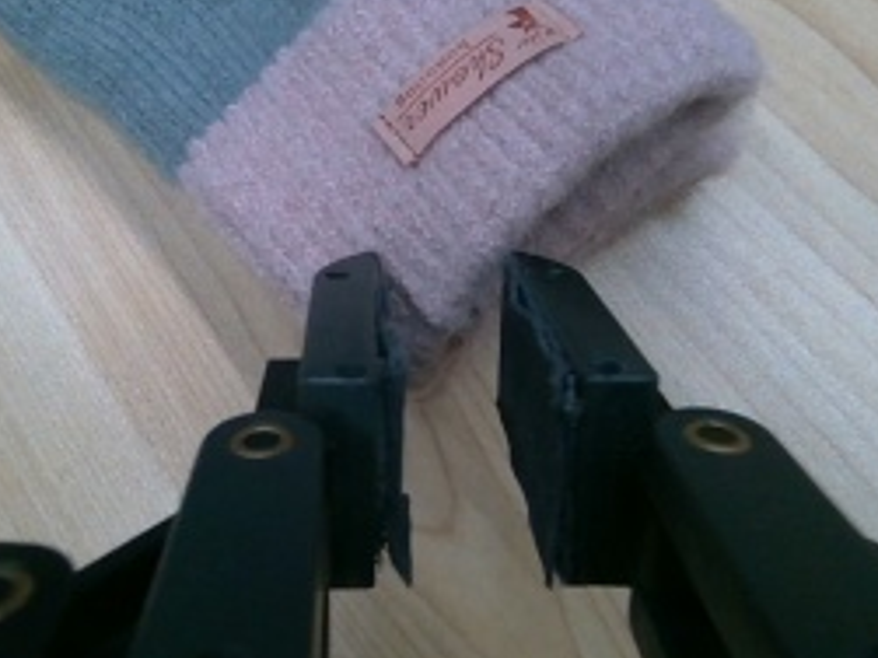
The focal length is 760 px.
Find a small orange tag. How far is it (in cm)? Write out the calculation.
Position in the image: (519, 33)
Endpoints: (385, 141), (554, 11)
Span in the image = sqrt((554 - 385)^2 + (141 - 11)^2) = 213 px
Real span ≈ 3.1 cm
Distance from the camera = focal length * real span / span in the image = 760 * 3.1 / 213 = 11.1 cm
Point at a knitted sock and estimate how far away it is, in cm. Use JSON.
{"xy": [246, 47], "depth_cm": 13.9}
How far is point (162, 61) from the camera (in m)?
0.139
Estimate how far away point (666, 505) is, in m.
0.066
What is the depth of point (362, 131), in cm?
11.0
